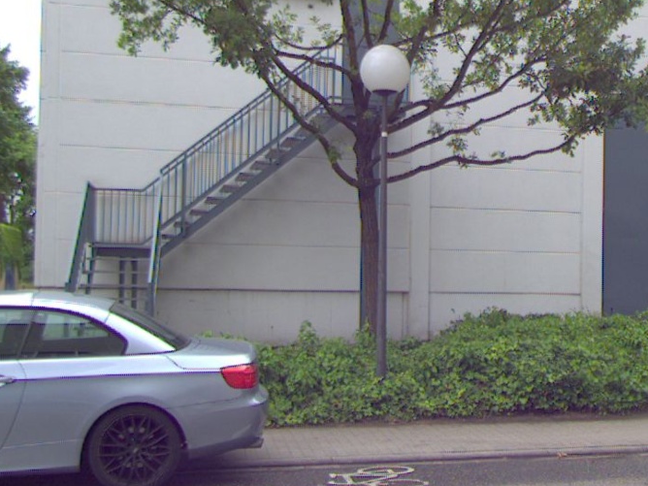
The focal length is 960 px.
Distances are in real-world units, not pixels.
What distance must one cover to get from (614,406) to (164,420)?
18.4ft

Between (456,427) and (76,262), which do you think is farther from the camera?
(76,262)

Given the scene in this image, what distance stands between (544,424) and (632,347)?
92.7 inches

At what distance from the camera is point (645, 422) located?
31.4ft

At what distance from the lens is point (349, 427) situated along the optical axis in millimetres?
9456

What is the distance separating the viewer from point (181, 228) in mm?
15883

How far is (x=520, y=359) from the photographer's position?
10.6 metres

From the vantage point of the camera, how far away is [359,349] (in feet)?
38.5

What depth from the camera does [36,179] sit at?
16.4m

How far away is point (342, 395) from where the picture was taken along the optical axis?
1024cm

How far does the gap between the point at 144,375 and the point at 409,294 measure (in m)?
10.6

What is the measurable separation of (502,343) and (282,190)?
275 inches

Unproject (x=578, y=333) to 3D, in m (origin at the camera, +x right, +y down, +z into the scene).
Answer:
(3.15, 1.07, 11.49)

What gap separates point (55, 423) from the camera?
709cm

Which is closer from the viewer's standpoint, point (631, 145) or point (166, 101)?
point (166, 101)

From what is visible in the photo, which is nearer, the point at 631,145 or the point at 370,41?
the point at 370,41

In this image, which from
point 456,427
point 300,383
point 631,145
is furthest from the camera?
point 631,145

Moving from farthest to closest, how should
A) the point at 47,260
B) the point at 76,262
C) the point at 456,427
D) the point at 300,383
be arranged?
the point at 47,260, the point at 76,262, the point at 300,383, the point at 456,427

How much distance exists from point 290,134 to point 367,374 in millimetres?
6519

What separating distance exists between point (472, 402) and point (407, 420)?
85cm

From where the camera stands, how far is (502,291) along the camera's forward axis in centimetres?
1773

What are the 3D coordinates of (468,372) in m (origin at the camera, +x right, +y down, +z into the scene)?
(1.64, 1.41, 10.67)

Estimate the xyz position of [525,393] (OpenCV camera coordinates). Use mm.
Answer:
(2249, 1604, 10408)
